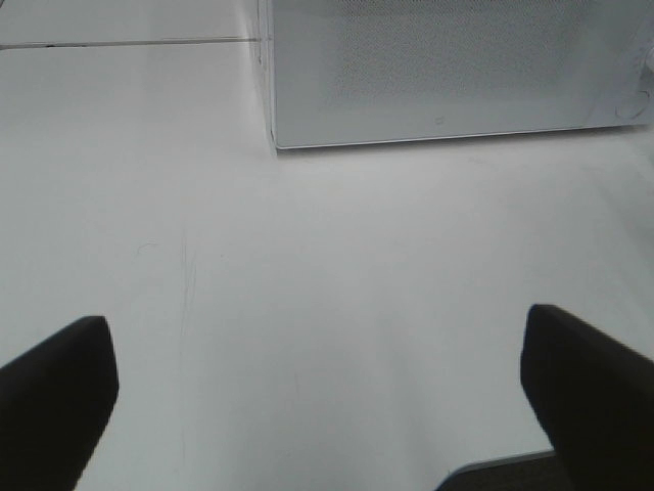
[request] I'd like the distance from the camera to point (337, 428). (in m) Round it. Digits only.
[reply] 0.35
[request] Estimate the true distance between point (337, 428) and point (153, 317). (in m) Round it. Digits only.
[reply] 0.17
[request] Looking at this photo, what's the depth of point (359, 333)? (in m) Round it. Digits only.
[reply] 0.40
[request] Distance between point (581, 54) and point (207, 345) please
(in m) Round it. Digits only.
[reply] 0.44
